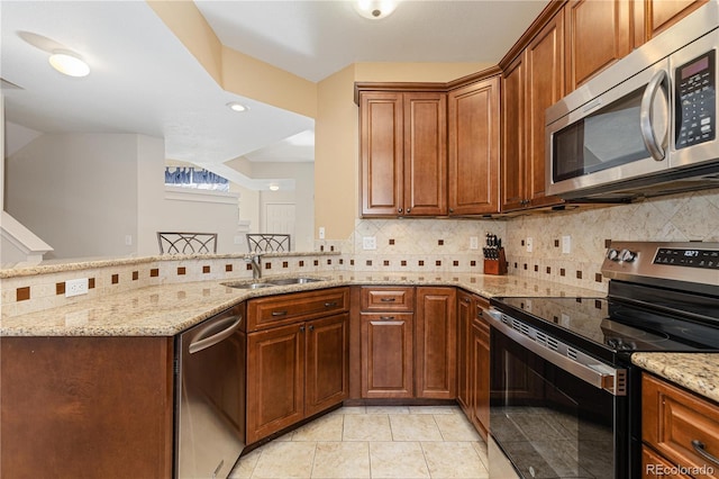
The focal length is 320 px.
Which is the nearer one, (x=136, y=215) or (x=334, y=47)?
(x=334, y=47)

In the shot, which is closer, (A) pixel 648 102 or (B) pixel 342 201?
(A) pixel 648 102

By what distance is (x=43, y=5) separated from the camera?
178 centimetres

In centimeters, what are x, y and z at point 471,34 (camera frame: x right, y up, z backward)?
(84, 153, -242)

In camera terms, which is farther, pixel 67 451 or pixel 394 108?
pixel 394 108

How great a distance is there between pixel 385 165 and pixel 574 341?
6.08 ft

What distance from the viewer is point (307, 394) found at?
2.02 metres

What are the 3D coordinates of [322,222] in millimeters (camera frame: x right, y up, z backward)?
(-341, 163, -3021)

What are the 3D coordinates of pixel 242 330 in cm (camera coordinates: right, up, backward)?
(-62, -48, -171)

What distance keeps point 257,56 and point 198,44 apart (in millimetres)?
607

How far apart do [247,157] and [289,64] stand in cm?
383

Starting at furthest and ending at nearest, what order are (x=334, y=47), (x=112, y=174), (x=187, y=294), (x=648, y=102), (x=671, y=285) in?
(x=112, y=174) → (x=334, y=47) → (x=187, y=294) → (x=671, y=285) → (x=648, y=102)

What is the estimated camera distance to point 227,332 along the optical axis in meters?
1.50

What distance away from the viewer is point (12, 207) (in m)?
4.45

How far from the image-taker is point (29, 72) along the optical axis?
2.57 meters

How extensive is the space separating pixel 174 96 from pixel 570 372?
3.40 meters

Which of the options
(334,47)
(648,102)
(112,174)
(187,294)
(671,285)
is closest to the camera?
(648,102)

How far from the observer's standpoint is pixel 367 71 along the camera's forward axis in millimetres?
2824

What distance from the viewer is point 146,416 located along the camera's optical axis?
44.1 inches

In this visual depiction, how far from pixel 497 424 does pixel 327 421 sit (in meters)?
1.12

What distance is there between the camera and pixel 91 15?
1.84 metres

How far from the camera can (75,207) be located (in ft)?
14.4

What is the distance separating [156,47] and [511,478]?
3.06 meters
